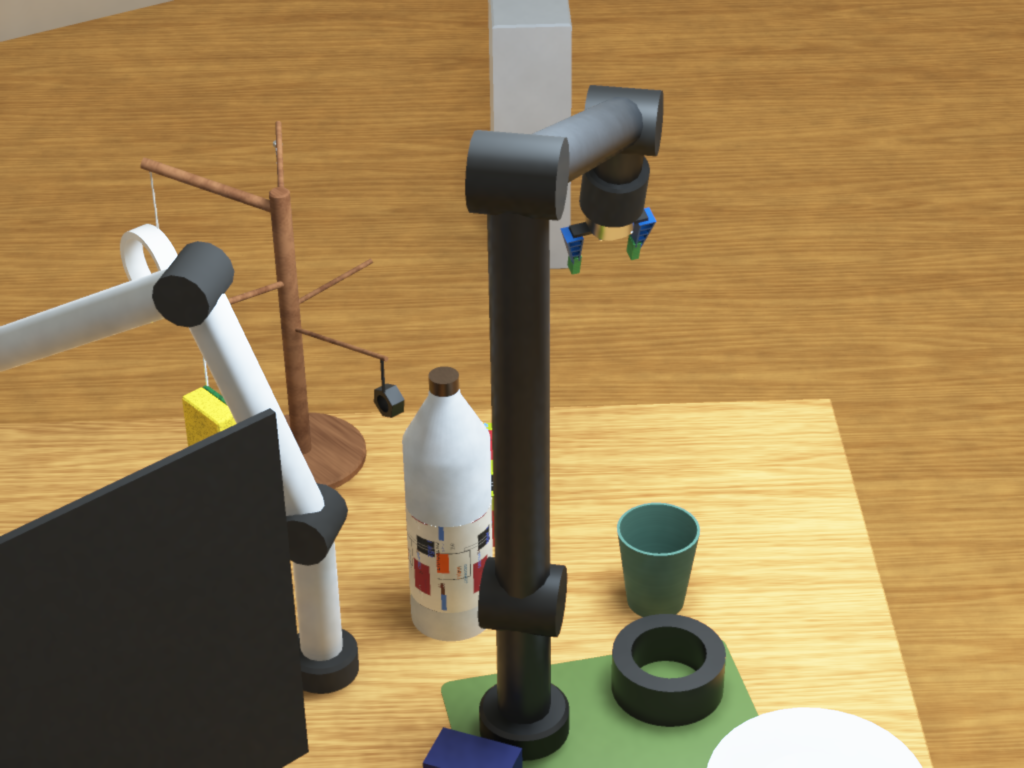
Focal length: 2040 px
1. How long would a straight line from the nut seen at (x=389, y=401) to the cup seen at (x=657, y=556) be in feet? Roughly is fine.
about 1 ft
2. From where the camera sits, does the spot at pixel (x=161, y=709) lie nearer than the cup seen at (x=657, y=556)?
yes
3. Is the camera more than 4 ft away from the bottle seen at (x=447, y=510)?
yes
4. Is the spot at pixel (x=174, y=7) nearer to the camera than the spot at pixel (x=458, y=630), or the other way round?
the spot at pixel (x=458, y=630)
